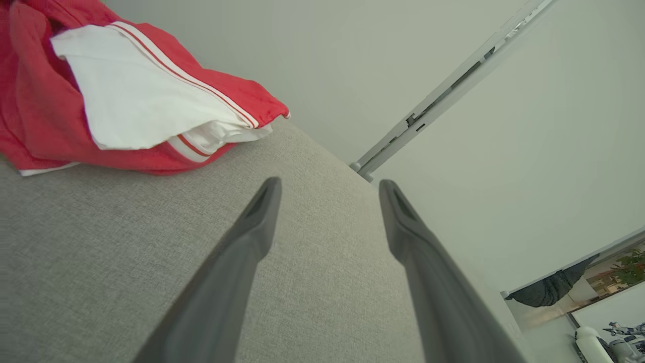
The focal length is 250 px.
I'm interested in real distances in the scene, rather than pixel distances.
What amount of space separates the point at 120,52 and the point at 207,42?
63.7cm

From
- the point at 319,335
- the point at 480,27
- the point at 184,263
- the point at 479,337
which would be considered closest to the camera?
the point at 479,337

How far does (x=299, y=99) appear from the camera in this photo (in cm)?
81.1

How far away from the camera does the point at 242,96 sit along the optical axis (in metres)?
0.27

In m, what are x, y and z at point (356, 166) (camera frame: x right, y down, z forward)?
(0.127, -0.026, 0.929)

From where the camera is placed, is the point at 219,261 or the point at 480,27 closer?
the point at 219,261

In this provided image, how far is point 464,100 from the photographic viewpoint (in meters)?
0.78

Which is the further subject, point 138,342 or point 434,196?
point 434,196

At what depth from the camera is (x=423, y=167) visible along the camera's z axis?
914mm

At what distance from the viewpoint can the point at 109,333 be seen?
0.465 ft

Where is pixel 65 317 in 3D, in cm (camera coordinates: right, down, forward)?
(-15.2, 8.5, 13.3)

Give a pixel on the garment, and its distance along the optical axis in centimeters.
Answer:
[126, 96], 18.3 centimeters

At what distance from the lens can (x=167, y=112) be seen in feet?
0.65

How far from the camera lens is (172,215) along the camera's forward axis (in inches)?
8.12

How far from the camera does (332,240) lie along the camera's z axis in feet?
1.03

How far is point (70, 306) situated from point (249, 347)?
0.12 m

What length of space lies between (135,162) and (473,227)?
117.7 centimetres

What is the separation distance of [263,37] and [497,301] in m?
0.97
